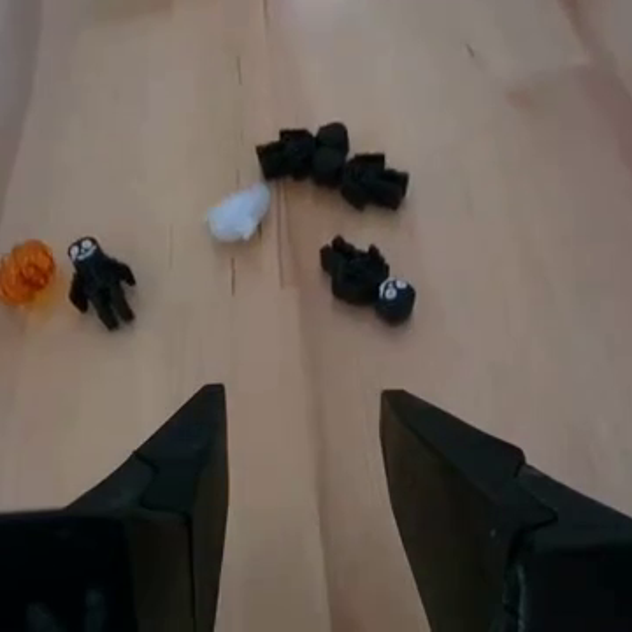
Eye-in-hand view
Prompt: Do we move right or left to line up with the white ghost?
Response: Left.

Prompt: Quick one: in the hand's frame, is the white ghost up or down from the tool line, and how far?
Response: Estimate: 2.3 cm up.

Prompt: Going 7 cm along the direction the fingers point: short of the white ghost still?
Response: Yes

